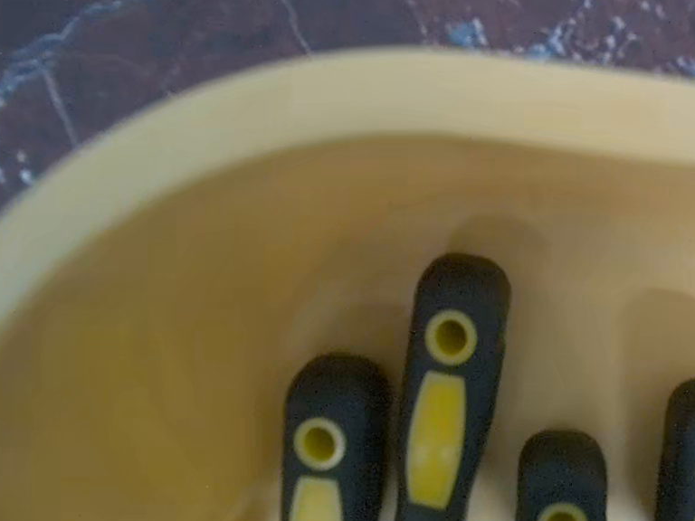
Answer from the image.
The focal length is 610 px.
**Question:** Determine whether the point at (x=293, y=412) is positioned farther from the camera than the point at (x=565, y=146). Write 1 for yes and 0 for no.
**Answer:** 1

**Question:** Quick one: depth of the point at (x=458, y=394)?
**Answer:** 9.7 centimetres

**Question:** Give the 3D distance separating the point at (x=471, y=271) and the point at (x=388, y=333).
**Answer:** 2.1 centimetres

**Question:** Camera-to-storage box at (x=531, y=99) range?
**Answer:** 4.3 centimetres

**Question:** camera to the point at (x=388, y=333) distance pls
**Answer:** 11.1 centimetres

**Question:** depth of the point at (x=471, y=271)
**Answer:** 9.7 centimetres

